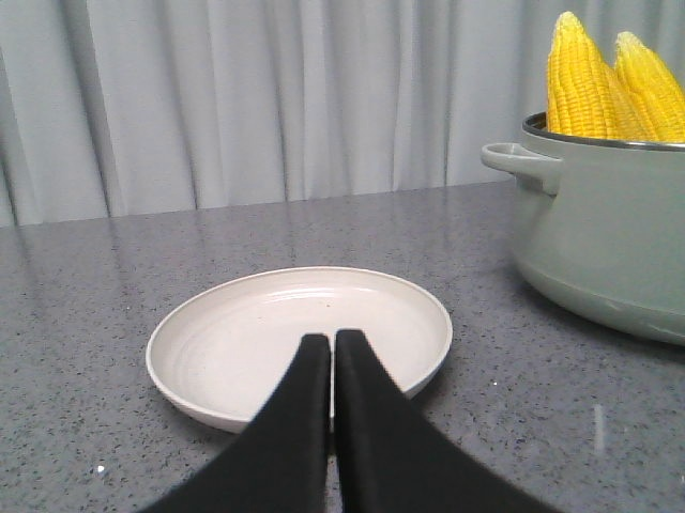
**From the wrist camera view, how far is the cream plate from the fingertips? I need it in cm.**
25.9 centimeters

**How big is the gap between the gripper tips and the pot? I need it in cm.**
27.3 centimeters

